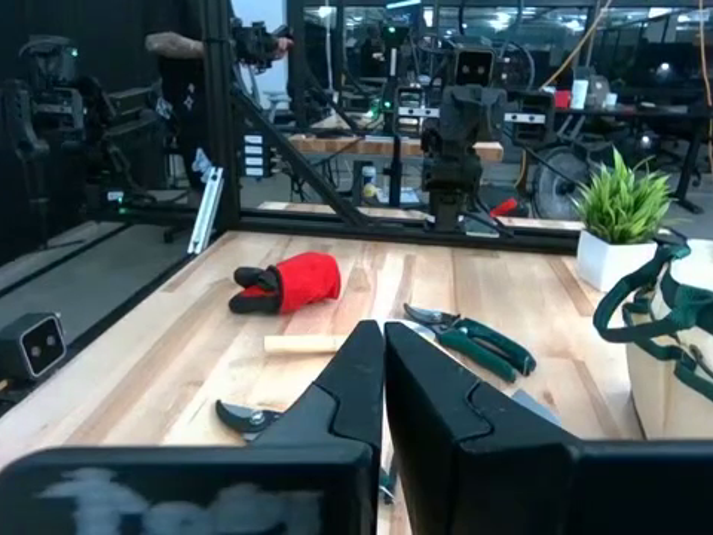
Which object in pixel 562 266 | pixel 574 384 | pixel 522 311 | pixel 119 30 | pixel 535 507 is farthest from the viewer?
pixel 119 30

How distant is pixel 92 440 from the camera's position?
359 millimetres

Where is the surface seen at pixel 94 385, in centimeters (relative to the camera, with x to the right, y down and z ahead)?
(-23.1, 10.4, 41.8)

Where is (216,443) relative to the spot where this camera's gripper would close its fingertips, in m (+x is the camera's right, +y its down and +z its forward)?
(-0.114, 0.115, 0.253)

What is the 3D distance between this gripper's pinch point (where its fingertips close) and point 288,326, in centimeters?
42.6

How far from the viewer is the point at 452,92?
54.9cm

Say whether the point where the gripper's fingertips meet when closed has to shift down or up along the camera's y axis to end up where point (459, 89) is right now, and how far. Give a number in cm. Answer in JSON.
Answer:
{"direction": "up", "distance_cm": 21.9}

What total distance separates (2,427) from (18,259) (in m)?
2.80

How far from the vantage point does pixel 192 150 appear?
813mm

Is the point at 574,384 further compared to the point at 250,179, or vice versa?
the point at 250,179

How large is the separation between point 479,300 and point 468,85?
25.5 centimetres

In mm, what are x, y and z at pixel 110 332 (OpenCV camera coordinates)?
(-260, 68, 502)

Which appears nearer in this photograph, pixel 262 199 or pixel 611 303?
pixel 611 303

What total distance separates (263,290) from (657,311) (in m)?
0.37

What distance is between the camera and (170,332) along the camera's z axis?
50.6 cm

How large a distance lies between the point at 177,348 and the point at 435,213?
1.480ft

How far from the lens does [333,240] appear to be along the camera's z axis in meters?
0.78

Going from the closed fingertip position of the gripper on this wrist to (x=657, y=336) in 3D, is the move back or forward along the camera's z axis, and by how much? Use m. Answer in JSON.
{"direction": "forward", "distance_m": 0.187}

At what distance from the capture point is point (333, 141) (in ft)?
5.66

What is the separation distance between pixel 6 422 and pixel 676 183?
4.90 meters

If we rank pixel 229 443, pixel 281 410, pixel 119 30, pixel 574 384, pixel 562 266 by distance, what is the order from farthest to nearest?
pixel 119 30, pixel 562 266, pixel 574 384, pixel 281 410, pixel 229 443

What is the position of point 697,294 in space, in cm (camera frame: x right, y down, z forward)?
(19.1, 1.5, 27.3)

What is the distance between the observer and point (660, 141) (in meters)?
3.96

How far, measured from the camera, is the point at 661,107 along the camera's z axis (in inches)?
148.96

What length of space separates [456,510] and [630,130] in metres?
4.59

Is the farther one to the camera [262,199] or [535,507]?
[262,199]

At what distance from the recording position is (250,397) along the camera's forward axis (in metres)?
0.41
